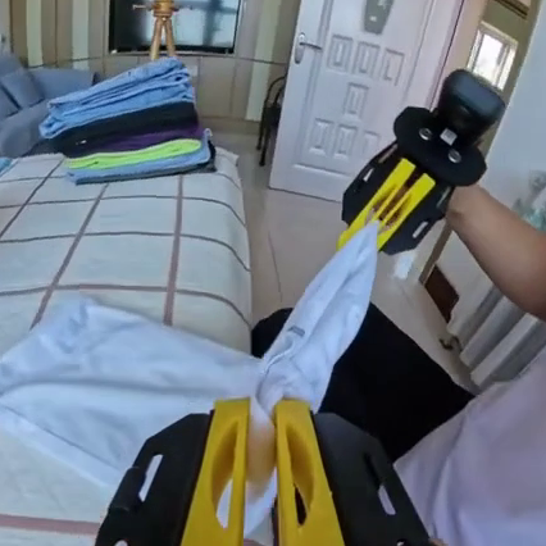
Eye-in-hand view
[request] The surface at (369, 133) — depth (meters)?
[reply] 2.9
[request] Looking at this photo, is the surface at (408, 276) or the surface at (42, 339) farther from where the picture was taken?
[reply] surface at (408, 276)
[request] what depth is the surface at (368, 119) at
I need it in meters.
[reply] 2.9
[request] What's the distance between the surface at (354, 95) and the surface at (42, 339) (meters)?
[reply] 2.9
